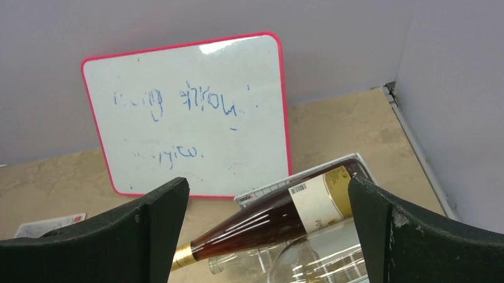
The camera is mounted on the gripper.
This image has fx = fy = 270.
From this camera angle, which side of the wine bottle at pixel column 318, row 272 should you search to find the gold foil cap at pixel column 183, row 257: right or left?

Left.

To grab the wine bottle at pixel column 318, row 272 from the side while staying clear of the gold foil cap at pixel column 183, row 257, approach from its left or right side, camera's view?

Right.

